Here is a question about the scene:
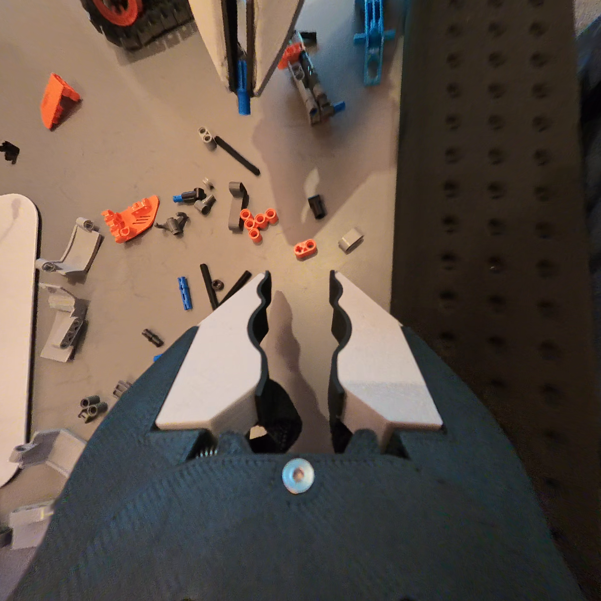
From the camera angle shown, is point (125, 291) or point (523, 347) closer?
point (523, 347)

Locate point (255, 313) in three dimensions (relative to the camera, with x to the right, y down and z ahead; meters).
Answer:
(-0.018, 0.005, 0.100)

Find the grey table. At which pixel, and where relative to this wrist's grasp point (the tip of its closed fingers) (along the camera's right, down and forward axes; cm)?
(130, 156), offset (-13.9, -10.2, 5.4)

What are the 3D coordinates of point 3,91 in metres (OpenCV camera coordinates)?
(-0.277, -0.195, 0.235)

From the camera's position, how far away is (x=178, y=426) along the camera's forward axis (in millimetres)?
62

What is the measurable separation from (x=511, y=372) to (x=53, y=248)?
12.76 inches

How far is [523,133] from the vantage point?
0.475 feet

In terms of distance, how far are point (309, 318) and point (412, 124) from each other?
140 mm

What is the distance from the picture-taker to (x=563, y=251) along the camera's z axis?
13.3 centimetres

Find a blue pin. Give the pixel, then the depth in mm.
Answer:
(243, 97), 96 mm

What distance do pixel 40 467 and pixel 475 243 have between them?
319mm

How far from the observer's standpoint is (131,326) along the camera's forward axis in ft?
0.603

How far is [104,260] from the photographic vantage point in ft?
0.639

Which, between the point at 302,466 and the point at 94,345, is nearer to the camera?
the point at 302,466

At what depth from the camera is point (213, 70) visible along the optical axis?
20.7cm

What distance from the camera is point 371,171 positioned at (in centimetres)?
17.6

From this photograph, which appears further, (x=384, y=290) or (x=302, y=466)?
(x=384, y=290)

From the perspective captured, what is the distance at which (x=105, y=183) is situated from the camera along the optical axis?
0.205 m

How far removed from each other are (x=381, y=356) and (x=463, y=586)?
5.0 centimetres
